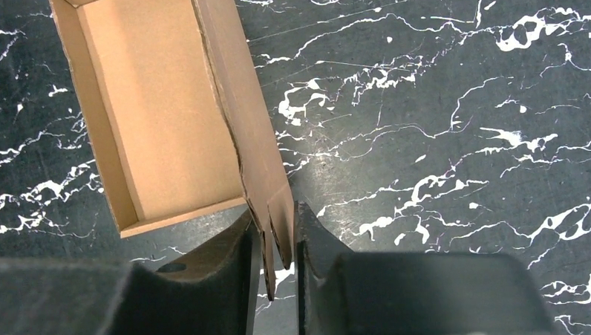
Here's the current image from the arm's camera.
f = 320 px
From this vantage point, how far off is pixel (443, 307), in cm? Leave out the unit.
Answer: 3.0
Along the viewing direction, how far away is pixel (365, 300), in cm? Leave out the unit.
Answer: 3.1
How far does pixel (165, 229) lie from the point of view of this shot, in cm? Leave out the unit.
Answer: 26.8
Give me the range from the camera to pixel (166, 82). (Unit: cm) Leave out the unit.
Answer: 26.7
